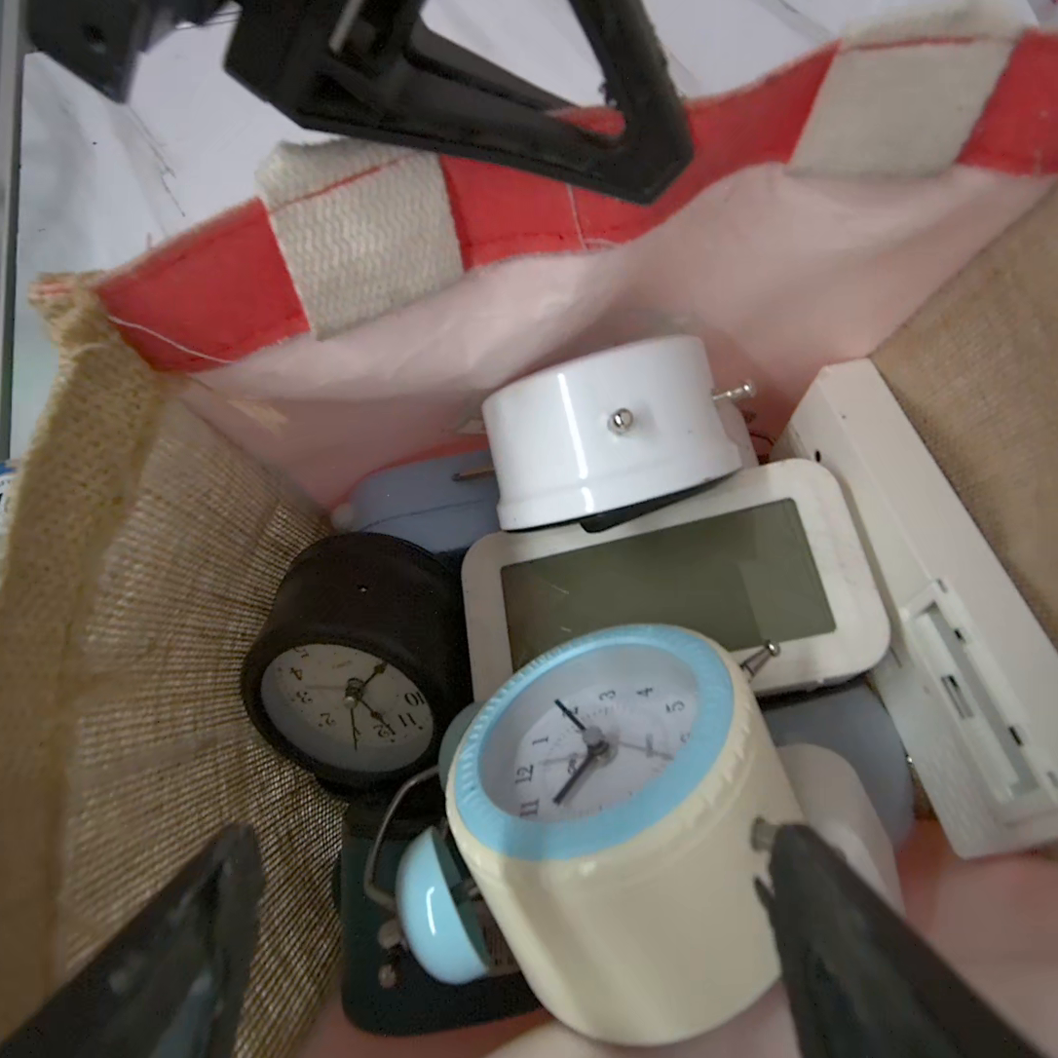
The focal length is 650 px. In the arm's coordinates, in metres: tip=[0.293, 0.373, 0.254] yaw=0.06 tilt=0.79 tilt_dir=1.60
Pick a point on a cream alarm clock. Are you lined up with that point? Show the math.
Cream alarm clock: pixel (612, 848)
Spot straight below the gripper: (509, 823)
Gap right in the picture ≈ 0.021 m
Gap up in the picture ≈ -0.002 m
Picture right, in the arm's axes = (cos(yaw), sin(yaw)) = (cos(0.06), sin(0.06)) = (0.998, 0.060)
Picture up, in the arm's axes = (-sin(yaw), cos(yaw)) = (-0.060, 0.998)
Move = gap right × picture right + gap up × picture up = 0.021 × (0.998, 0.060) + (-0.002) × (-0.060, 0.998) = (0.021, -0.001) m
Goal = tip + move = (0.293, 0.373) + (0.021, -0.001) = (0.314, 0.372) m
Length of the move = √(0.021² + (-0.001)²) = 0.021 m
Lined up (within 0.02 m)? 0.021 ≥ 0.02, so no
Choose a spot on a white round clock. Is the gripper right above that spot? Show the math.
White round clock: pixel (612, 434)
Spot straight below the gripper: (509, 823)
Gap right in the picture ≈ 0.031 m
Gap up in the picture ≈ 0.096 m
Picture right, in the arm's axes = (cos(yaw), sin(yaw)) = (cos(0.06), sin(0.06)) = (0.998, 0.060)
Picture up, in the arm's axes = (-sin(yaw), cos(yaw)) = (-0.060, 0.998)
Move = gap right × picture right + gap up × picture up = 0.031 × (0.998, 0.060) + 0.096 × (-0.060, 0.998) = (0.025, 0.098) m
Goal = tip + move = (0.293, 0.373) + (0.025, 0.098) = (0.318, 0.471) m
Length of the move = √(0.025² + 0.098²) = 0.101 m
Lined up (within 0.02 m)? 0.101 ≥ 0.02, so no
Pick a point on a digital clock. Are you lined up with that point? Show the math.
Digital clock: pixel (670, 584)
Spot straight below the gripper: (509, 823)
Gap right in the picture ≈ 0.057 m
Gap up in the picture ≈ 0.064 m
Picture right, in the arm's axes = (cos(yaw), sin(yaw)) = (cos(0.06), sin(0.06)) = (0.998, 0.060)
Picture up, in the arm's axes = (-sin(yaw), cos(yaw)) = (-0.060, 0.998)
Move = gap right × picture right + gap up × picture up = 0.057 × (0.998, 0.060) + 0.064 × (-0.060, 0.998) = (0.053, 0.067) m
Goal = tip + move = (0.293, 0.373) + (0.053, 0.067) = (0.346, 0.440) m
Length of the move = √(0.053² + 0.067²) = 0.085 m
Lined up (within 0.02 m)? 0.085 ≥ 0.02, so no
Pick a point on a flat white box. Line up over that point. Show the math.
Flat white box: pixel (964, 623)
Spot straight below the gripper: (509, 823)
Gap right in the picture ≈ 0.140 m
Gap up in the picture ≈ 0.049 m
Picture right, in the arm's axes = (cos(yaw), sin(yaw)) = (cos(0.06), sin(0.06)) = (0.998, 0.060)
Picture up, in the arm's axes = (-sin(yaw), cos(yaw)) = (-0.060, 0.998)
Move = gap right × picture right + gap up × picture up = 0.140 × (0.998, 0.060) + 0.049 × (-0.060, 0.998) = (0.137, 0.057) m
Goal = tip + move = (0.293, 0.373) + (0.137, 0.057) = (0.430, 0.430) m
Length of the move = √(0.137² + 0.057²) = 0.148 m
Lined up before the move (within 0.02 m)? 0.148 ≥ 0.02, so no
